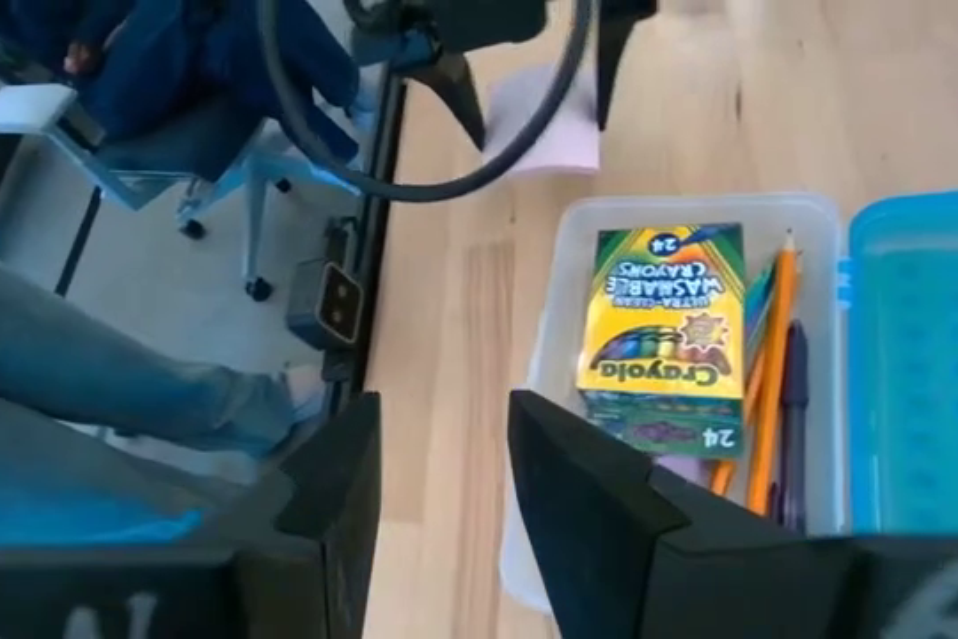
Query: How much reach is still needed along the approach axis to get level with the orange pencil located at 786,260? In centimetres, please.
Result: 18.3
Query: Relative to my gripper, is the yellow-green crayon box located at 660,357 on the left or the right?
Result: right
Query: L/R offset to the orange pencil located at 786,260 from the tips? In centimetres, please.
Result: right by 18.5
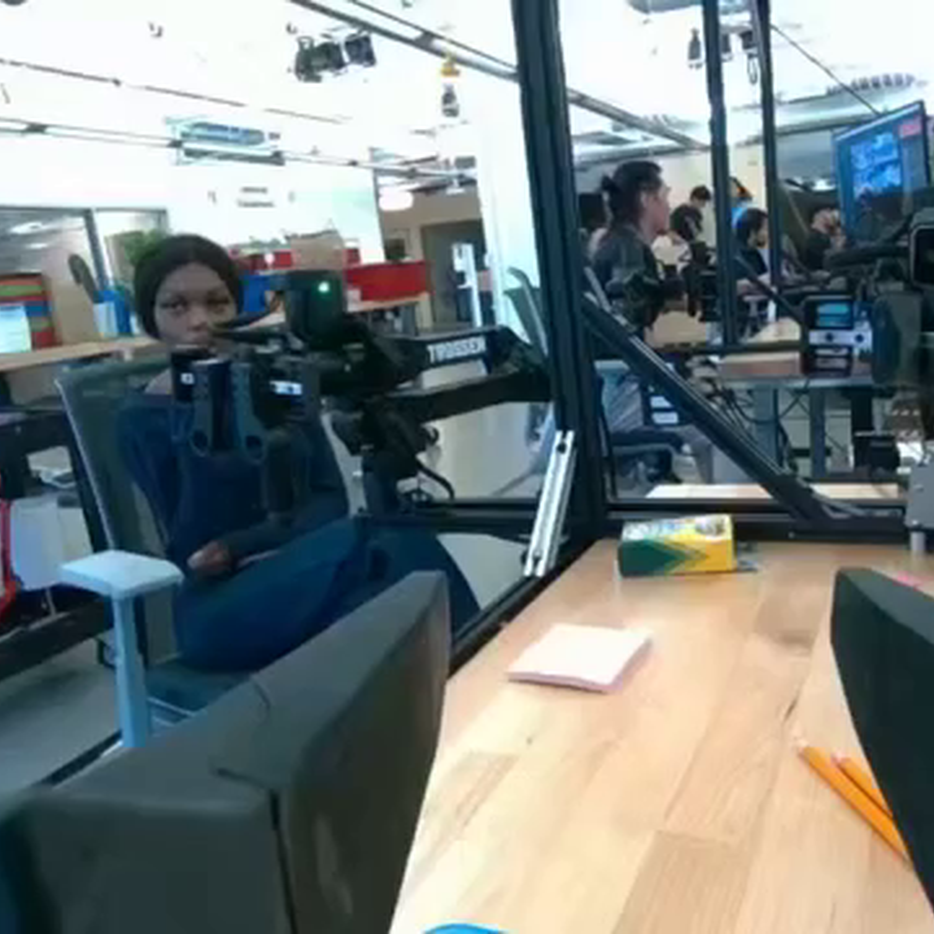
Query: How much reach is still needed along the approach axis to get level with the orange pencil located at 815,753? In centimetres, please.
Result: 27.0
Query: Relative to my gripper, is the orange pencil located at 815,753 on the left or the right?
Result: right
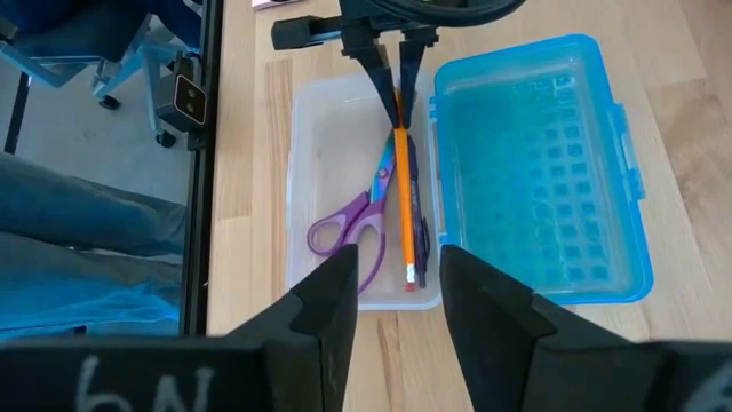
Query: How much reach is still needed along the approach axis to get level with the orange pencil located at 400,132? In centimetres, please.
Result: 23.6
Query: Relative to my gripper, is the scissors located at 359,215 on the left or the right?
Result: left
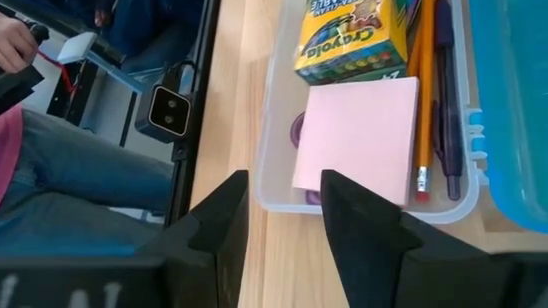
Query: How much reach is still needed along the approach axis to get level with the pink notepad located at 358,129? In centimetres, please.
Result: 10.0
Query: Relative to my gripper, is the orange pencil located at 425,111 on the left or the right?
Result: right
